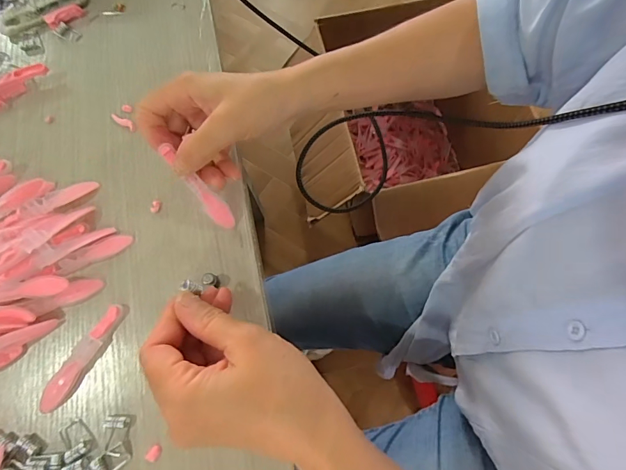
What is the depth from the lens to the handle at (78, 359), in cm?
27.4
